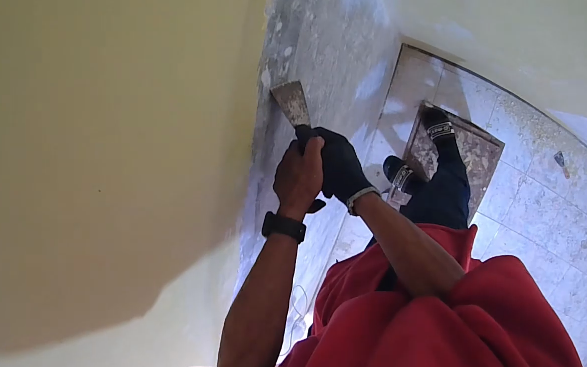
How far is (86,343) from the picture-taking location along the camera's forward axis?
274 millimetres

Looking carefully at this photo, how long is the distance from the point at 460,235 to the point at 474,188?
29.27 inches

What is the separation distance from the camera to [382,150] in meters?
1.977

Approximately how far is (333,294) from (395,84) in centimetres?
160.8

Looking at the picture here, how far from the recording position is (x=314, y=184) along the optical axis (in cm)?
42.7

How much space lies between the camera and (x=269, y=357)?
329 millimetres

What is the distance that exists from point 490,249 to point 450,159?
1.244 m

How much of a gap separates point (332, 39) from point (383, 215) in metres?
0.397

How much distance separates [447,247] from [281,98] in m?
0.369

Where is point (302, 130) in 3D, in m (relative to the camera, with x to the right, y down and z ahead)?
(0.013, -0.081, 0.463)

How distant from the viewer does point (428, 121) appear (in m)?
1.091

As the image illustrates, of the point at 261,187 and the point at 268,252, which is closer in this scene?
the point at 268,252

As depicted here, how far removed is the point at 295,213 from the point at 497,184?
177.7cm

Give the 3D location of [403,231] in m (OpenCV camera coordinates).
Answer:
(0.143, 0.059, 0.374)

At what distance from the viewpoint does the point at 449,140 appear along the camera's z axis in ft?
3.425

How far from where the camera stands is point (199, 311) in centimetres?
47.3

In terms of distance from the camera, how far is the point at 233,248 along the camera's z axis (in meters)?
0.535

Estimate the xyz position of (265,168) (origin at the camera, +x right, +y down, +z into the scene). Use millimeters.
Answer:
(-48, -27, 536)

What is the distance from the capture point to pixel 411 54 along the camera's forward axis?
1652 millimetres
